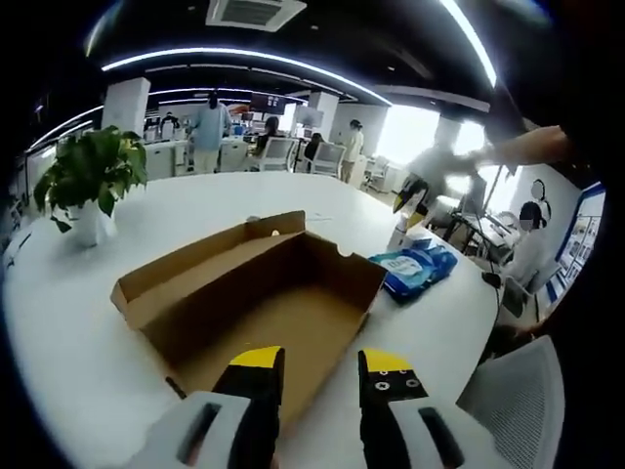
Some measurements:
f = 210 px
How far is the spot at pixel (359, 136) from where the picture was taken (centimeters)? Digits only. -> 298.4
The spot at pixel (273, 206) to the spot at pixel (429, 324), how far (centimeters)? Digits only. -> 55.0
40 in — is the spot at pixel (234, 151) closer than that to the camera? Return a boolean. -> False
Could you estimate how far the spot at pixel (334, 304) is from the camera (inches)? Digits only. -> 13.3
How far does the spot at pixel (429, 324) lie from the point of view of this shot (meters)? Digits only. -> 0.338
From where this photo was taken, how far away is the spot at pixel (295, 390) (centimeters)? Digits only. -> 20.1
